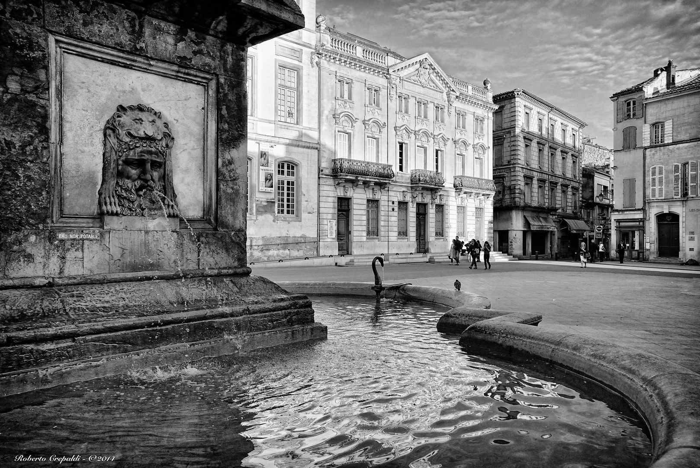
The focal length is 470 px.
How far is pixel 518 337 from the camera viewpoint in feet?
14.1

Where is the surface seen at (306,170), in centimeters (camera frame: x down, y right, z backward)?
(-389, -265, -2838)

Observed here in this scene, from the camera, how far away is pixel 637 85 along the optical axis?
39281mm

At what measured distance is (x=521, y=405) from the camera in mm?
3135

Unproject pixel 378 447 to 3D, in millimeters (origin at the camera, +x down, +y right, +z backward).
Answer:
(1136, 153, -2477)

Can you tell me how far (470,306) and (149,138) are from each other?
4465mm

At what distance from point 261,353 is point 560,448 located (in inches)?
105

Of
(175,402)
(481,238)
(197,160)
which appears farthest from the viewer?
(481,238)

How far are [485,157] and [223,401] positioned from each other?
1638 inches

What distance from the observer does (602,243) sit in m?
44.7

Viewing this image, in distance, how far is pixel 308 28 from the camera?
2808 centimetres

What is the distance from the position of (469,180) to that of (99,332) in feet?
125

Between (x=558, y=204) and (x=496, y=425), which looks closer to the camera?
(x=496, y=425)

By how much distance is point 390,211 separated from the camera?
33562mm

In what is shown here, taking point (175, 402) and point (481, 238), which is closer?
point (175, 402)

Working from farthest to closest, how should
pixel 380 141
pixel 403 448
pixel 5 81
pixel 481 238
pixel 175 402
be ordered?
pixel 481 238 → pixel 380 141 → pixel 5 81 → pixel 175 402 → pixel 403 448

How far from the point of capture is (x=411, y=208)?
116 feet

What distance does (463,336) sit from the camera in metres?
4.83

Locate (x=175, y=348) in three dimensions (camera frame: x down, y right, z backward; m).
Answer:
(0.95, -1.46, -3.88)

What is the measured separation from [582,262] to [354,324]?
23.3 meters

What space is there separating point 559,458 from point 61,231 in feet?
13.0

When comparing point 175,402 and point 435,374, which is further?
point 435,374

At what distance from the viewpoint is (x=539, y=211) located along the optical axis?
4678 cm
